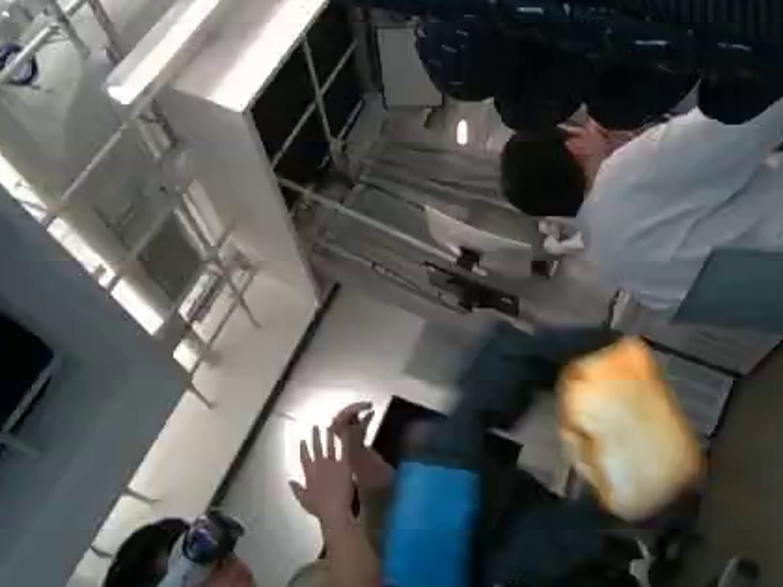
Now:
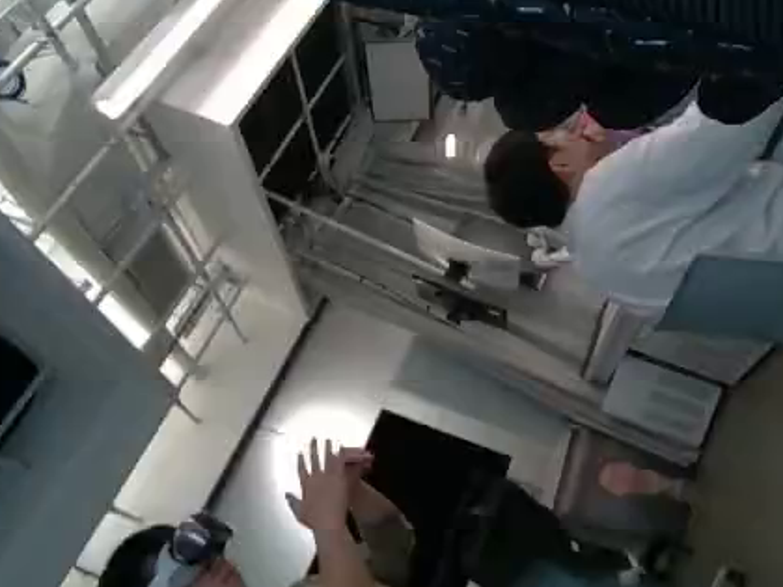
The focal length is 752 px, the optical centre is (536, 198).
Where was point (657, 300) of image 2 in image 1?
[672, 291]
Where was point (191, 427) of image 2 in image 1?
[204, 412]
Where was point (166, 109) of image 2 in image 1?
[178, 94]
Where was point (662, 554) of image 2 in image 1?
[673, 542]
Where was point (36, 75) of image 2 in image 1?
[48, 60]
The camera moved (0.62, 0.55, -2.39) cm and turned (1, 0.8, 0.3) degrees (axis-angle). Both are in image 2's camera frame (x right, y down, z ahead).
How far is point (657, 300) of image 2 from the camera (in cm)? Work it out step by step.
Match in image 1: (672, 291)
Lens distortion: small
With the camera's turn undone = (672, 291) rotated by (-1, -0.8, -0.3) degrees = (662, 303)
Shift in x = 662 - 657 = 5 px, too small to triangulate
Depth by eye ≈ 146.4 cm
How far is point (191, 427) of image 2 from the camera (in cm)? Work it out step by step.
Match in image 1: (204, 412)
Lens distortion: small
With the camera's turn undone = (204, 412) rotated by (-1, -0.8, -0.3) degrees = (191, 429)
Shift in y = 429 - 427 = 2 px, too small to triangulate
Depth by eye ≈ 432.8 cm
